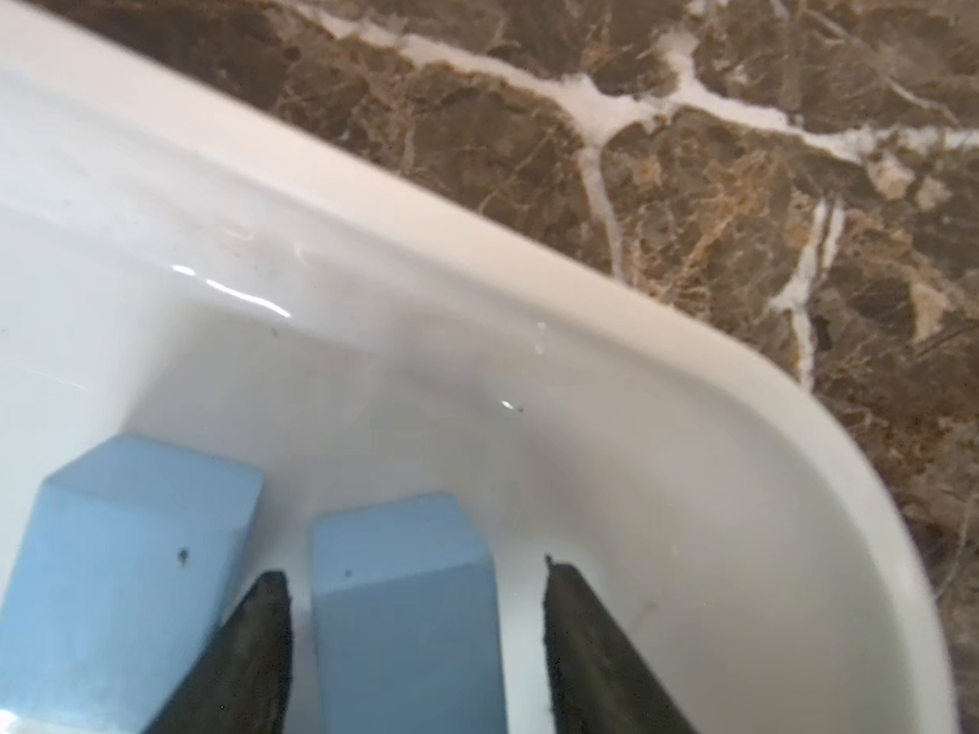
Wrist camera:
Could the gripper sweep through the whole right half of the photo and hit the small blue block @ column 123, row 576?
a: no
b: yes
a
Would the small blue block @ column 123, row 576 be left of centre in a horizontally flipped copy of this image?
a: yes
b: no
b
